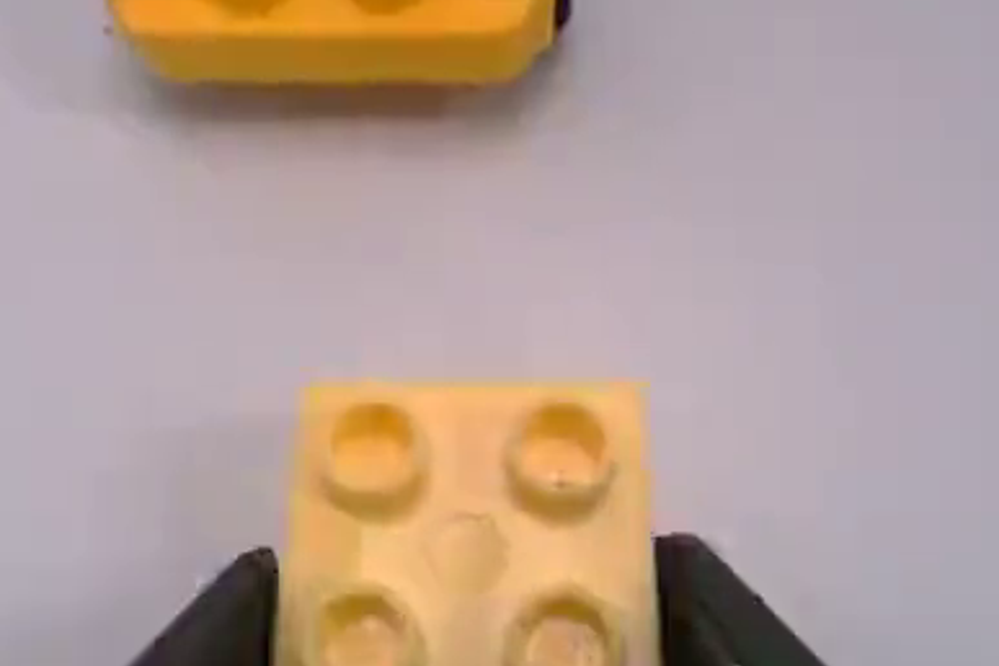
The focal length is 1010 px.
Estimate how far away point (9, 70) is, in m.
0.144
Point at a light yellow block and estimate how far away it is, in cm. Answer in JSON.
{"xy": [471, 662], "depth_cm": 8.1}
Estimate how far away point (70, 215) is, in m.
0.131
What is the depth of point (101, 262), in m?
0.127
